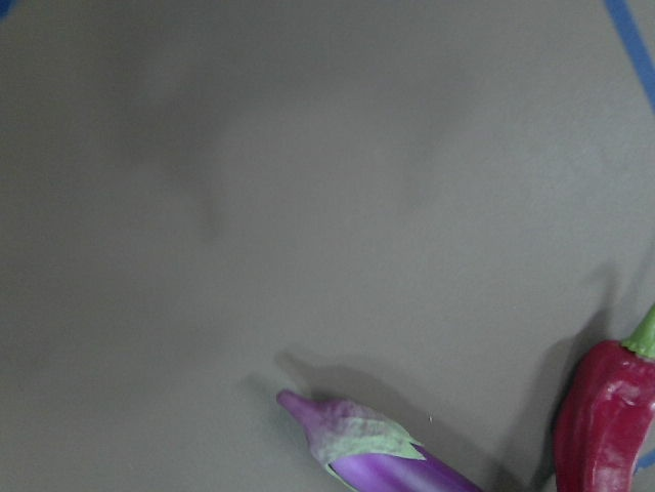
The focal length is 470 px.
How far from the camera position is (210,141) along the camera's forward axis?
222mm

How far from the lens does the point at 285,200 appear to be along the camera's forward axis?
0.23 m

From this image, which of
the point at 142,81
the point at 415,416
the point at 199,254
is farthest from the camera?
the point at 415,416

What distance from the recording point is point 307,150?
229mm

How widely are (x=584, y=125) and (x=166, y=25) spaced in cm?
20.9

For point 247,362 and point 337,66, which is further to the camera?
point 247,362

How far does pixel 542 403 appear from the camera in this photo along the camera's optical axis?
0.28 metres

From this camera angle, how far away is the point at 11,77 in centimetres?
20.5

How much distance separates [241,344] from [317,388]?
0.05 metres

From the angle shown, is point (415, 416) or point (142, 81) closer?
point (142, 81)

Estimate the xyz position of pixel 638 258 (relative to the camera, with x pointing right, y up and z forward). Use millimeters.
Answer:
(176, -6, 268)

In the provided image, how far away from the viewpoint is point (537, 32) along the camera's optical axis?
229 mm

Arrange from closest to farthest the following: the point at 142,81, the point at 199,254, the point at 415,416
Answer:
1. the point at 142,81
2. the point at 199,254
3. the point at 415,416

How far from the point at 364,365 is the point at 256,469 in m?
0.09

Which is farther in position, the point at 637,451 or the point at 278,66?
the point at 637,451

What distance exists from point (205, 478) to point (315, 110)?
0.682 feet

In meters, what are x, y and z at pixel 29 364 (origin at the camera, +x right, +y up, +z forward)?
(-0.149, -0.058, 0.237)

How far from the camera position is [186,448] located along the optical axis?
260 millimetres

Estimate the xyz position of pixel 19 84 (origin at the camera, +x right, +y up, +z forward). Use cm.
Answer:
(-13.4, 7.1, 20.6)

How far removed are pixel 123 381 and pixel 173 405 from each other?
0.03 metres

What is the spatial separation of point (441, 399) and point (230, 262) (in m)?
0.14

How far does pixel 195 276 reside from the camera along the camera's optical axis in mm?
237

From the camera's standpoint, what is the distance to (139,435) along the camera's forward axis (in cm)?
25.4
